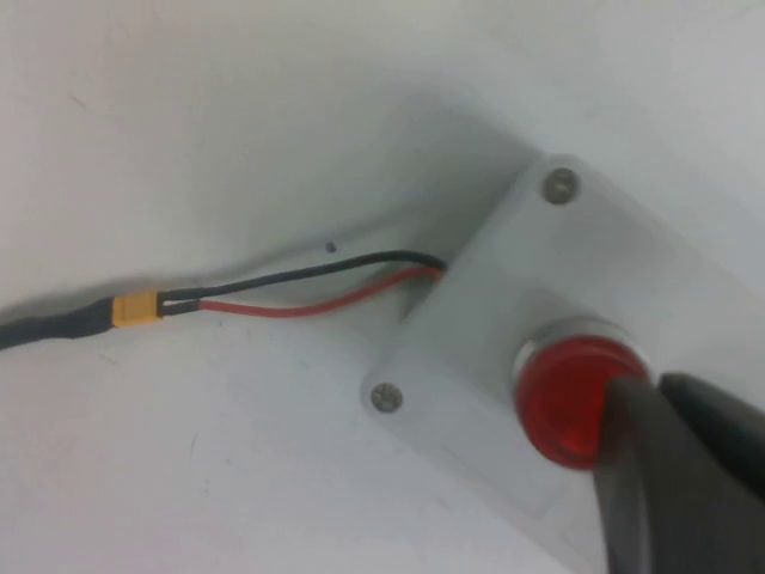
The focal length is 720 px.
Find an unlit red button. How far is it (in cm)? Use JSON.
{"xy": [573, 402], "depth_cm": 14.2}
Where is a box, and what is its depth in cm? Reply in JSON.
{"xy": [477, 311], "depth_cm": 15.8}
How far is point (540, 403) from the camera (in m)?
0.14
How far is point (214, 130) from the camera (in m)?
0.23
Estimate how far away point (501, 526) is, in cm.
23.8
